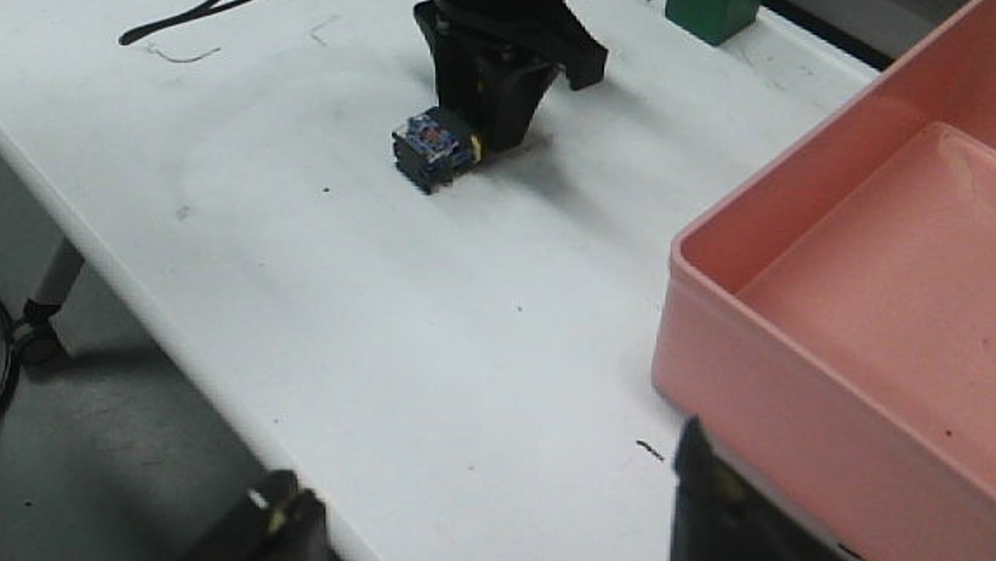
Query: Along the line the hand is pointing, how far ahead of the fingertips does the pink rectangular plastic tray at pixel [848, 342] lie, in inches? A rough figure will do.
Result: 12 inches more.
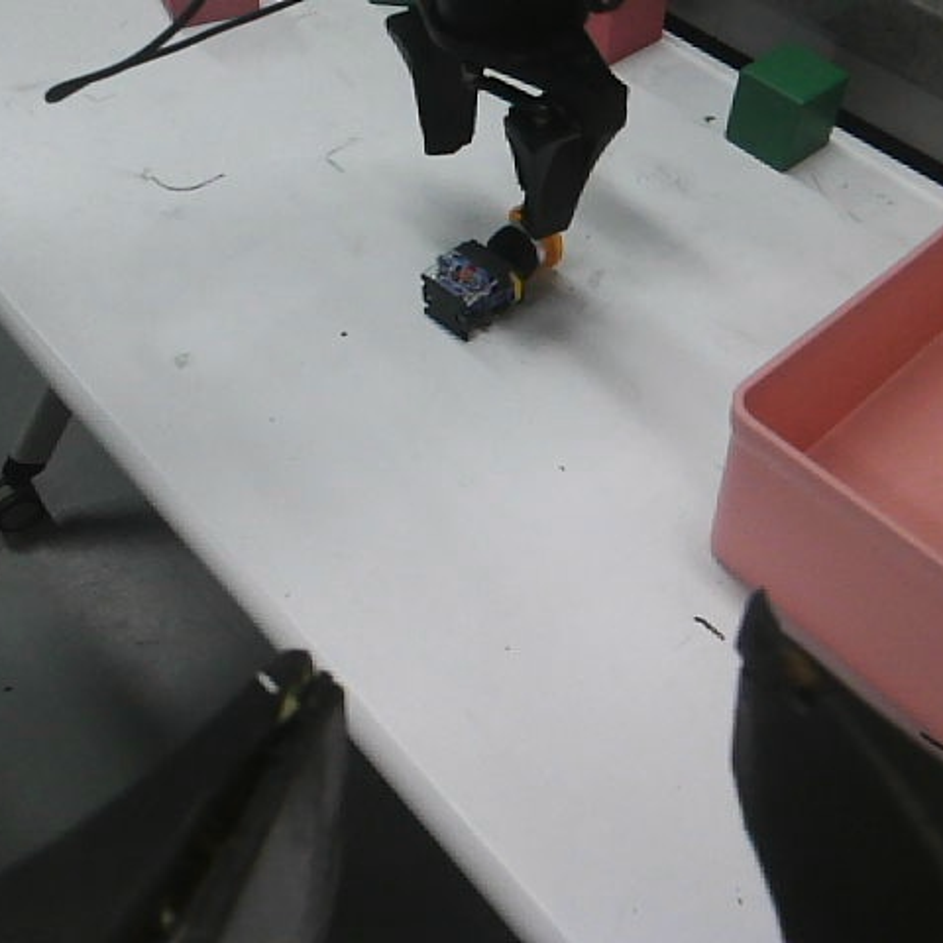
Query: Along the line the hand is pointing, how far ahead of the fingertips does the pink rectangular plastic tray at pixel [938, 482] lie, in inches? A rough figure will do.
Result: 13 inches more.
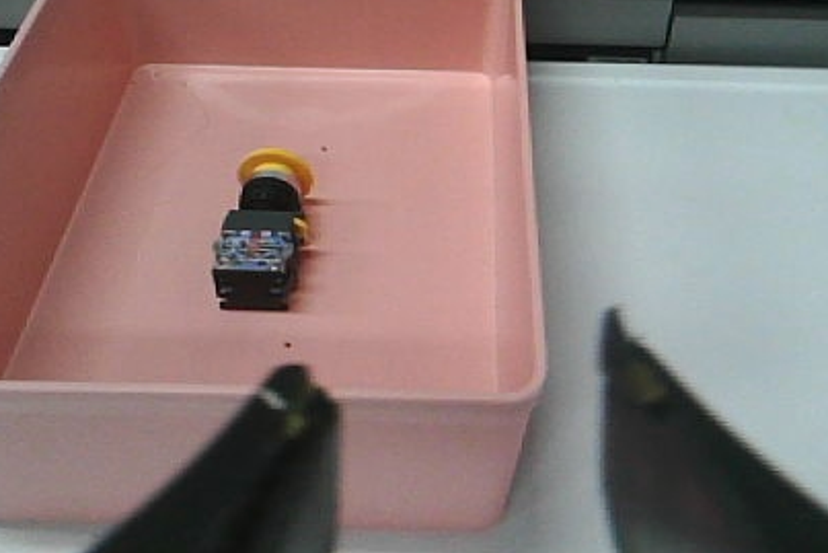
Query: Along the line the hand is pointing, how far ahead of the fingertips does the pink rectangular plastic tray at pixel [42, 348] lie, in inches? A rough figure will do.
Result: 12 inches more.
